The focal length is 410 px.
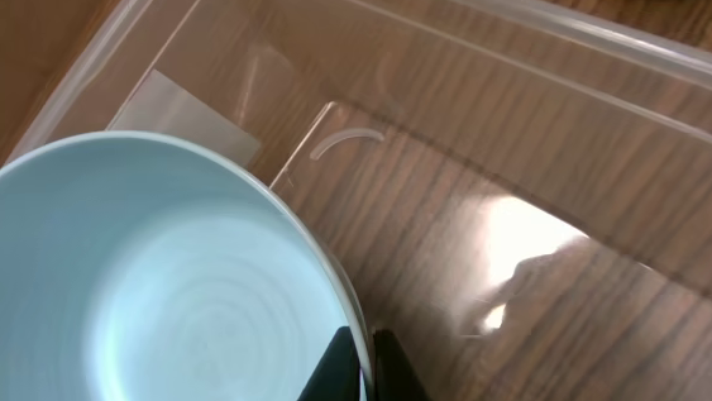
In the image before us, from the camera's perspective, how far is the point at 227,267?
12.0 centimetres

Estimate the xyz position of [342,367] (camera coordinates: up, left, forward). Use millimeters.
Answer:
(-30, 2, 73)

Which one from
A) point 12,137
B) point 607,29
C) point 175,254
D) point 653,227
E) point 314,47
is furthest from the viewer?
point 12,137

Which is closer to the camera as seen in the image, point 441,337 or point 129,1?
point 129,1

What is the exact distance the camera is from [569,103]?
0.545 ft

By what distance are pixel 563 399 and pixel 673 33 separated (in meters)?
0.15

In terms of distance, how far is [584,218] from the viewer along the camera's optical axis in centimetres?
15.3

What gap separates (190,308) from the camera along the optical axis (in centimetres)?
12.2

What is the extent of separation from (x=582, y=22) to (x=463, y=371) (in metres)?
0.15

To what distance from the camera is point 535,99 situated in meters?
0.17

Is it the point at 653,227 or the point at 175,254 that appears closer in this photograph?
the point at 175,254

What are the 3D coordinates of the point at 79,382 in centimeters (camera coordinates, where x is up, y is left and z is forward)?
(-5.4, 8.1, 12.3)

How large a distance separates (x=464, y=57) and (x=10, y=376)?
0.20 meters

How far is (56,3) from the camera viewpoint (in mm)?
307

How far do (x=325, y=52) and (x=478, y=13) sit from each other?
0.267ft

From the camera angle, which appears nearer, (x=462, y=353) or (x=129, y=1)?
(x=129, y=1)

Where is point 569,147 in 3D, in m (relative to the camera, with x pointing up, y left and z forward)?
(0.021, -0.086, 0.162)

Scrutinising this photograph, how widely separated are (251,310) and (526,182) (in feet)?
0.38

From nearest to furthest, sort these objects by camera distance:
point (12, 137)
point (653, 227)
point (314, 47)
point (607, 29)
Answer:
1. point (653, 227)
2. point (607, 29)
3. point (314, 47)
4. point (12, 137)

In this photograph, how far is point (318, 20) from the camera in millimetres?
229

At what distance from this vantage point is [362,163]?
198 mm

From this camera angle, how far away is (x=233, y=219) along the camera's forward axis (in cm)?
11.6

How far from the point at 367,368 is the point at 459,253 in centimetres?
10.0
